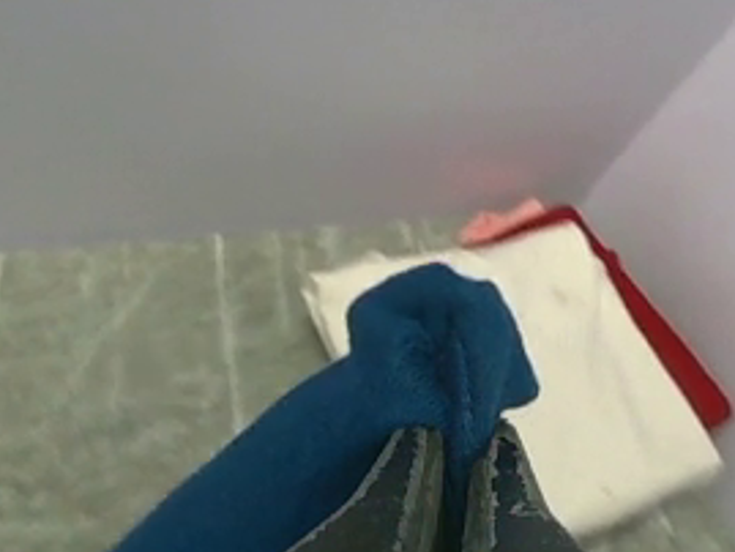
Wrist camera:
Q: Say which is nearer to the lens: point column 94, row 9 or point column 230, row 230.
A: Point column 94, row 9
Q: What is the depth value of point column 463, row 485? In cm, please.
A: Around 11.7 cm
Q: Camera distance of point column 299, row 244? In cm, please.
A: Around 81.7 cm
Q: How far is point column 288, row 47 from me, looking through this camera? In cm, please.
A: Around 64.7 cm
